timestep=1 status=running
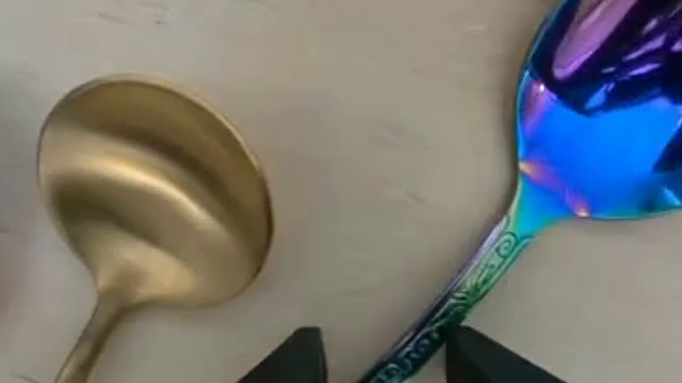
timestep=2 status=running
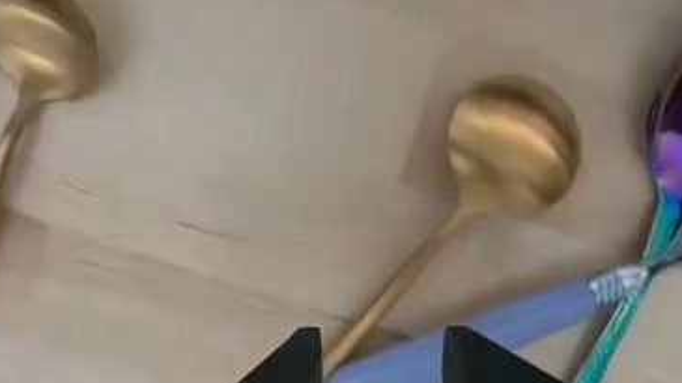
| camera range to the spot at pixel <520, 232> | 182 millimetres |
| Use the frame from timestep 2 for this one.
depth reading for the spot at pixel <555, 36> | 175 millimetres |
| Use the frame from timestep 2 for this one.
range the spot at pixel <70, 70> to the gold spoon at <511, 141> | 126 millimetres |
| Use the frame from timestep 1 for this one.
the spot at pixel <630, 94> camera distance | 87 millimetres |
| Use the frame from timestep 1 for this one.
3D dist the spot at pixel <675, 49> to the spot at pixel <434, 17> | 33 millimetres |
